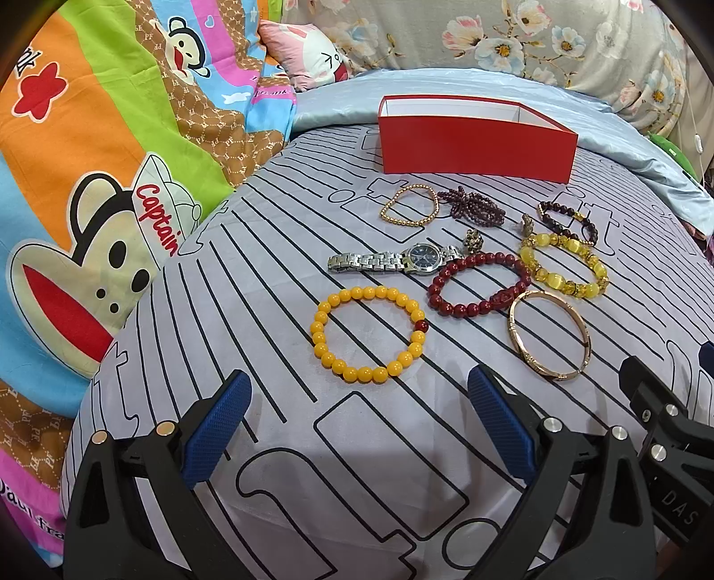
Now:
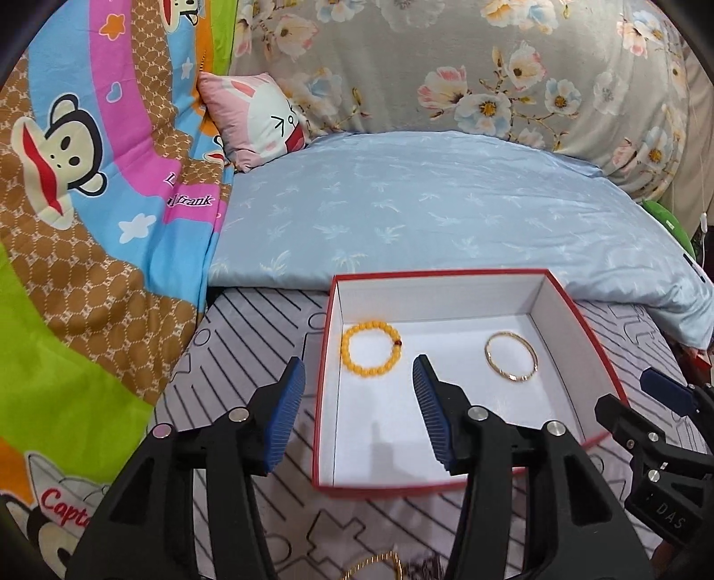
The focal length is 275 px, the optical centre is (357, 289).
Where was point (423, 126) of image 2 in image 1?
[449, 64]
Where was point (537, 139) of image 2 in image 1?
[549, 77]
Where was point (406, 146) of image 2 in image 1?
[434, 75]
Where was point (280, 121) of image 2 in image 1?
[328, 57]
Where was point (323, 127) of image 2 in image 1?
[363, 65]
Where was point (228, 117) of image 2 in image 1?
[287, 52]
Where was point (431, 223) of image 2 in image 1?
hidden
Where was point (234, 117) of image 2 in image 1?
[292, 51]
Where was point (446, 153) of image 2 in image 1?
[466, 80]
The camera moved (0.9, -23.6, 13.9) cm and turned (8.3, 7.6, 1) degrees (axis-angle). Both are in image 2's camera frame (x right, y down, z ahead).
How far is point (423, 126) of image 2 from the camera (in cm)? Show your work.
In image 1: (449, 64)
Lens distortion: too large to triangulate
Depth ≈ 86.8 cm
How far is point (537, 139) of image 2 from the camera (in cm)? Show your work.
In image 1: (549, 77)
Lens distortion: too large to triangulate
Depth ≈ 78.9 cm
